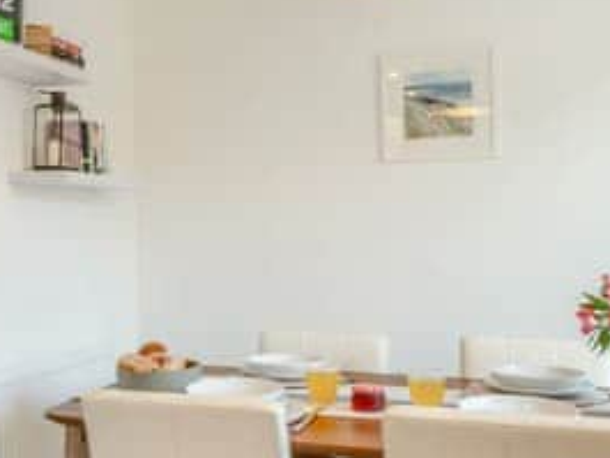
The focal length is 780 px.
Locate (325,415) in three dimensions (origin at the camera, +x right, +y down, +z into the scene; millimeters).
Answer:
(46, 481, 2045)

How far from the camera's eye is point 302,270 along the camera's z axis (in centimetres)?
338

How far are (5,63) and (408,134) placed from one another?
63.0 inches

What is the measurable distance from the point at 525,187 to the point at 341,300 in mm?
840

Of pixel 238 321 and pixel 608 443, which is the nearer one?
pixel 608 443

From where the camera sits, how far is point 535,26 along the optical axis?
317cm

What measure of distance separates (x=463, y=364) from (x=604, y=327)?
0.68 metres

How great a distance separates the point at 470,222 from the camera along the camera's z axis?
321cm

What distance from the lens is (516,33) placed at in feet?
10.5

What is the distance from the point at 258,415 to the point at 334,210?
1.81m

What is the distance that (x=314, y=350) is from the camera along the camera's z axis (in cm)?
282

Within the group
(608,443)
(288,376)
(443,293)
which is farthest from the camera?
(443,293)

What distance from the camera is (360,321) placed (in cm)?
331

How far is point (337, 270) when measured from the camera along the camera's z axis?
11.0ft

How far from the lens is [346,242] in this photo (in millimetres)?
3337

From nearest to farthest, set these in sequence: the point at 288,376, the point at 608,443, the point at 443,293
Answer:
the point at 608,443 → the point at 288,376 → the point at 443,293

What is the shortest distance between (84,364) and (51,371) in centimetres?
22

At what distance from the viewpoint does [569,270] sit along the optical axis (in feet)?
10.3

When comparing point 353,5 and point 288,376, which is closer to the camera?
point 288,376

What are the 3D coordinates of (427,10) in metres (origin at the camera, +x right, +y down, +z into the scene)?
(0.47, -0.87, 3.26)

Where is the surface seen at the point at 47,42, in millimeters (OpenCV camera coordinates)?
(-900, -650, 2640)

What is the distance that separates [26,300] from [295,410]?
125 cm

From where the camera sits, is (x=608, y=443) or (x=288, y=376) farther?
(x=288, y=376)
